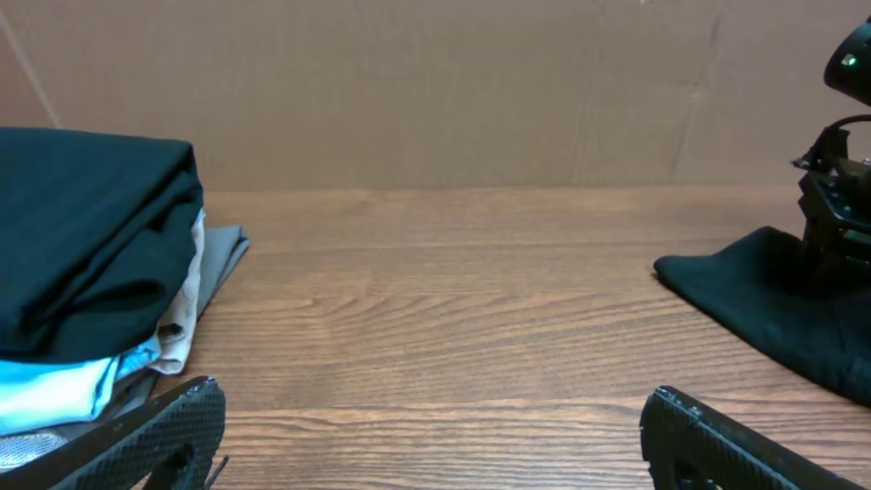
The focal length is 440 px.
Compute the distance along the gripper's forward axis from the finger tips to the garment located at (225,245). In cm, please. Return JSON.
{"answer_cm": 31.3}

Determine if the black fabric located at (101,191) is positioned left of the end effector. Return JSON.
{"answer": true}

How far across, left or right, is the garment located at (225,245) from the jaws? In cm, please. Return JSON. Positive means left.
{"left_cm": 20.6}

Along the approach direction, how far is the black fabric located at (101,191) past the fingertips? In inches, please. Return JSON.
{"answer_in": 8.9}

